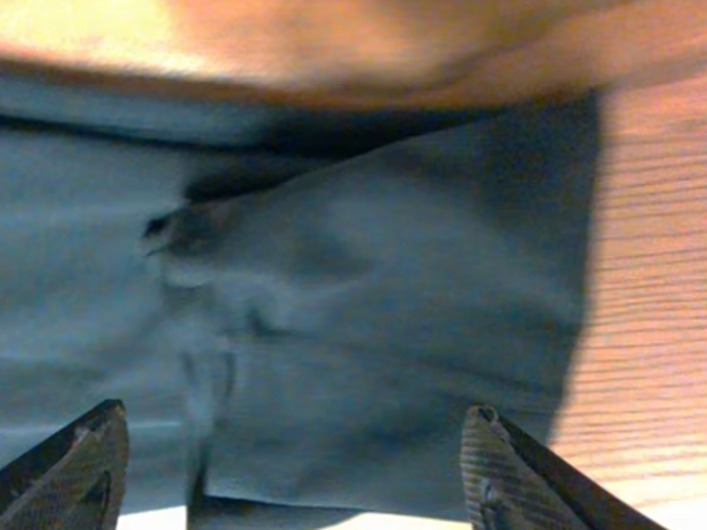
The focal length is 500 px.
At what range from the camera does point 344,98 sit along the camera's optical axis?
0.15 meters

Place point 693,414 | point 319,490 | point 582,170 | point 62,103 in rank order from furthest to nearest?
point 693,414 → point 319,490 → point 582,170 → point 62,103

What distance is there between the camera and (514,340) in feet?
0.58

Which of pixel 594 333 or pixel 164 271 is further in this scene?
pixel 594 333

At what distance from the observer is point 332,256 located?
15.3 centimetres

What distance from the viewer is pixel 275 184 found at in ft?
0.50

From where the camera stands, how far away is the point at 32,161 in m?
0.14

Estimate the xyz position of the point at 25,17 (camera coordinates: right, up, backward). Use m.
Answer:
(-0.092, 0.070, -0.128)

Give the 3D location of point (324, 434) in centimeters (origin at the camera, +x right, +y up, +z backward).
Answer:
(-1.1, -6.2, -18.2)

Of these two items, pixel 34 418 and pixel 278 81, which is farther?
pixel 34 418

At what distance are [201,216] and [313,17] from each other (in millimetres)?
67

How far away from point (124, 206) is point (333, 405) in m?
0.10

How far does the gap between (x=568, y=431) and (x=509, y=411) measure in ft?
0.13

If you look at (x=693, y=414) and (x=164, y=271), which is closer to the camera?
(x=164, y=271)

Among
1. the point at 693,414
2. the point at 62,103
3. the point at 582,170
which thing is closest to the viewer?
the point at 62,103

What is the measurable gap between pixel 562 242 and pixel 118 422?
0.14m

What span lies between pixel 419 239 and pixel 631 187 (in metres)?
0.07

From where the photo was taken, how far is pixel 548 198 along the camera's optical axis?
15.8 cm

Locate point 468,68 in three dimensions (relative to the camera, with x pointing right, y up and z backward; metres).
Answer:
(0.033, 0.057, -0.148)

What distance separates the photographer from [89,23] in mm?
131

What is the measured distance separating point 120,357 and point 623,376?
18.9 cm

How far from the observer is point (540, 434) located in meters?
0.21

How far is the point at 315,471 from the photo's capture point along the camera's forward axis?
0.600 feet
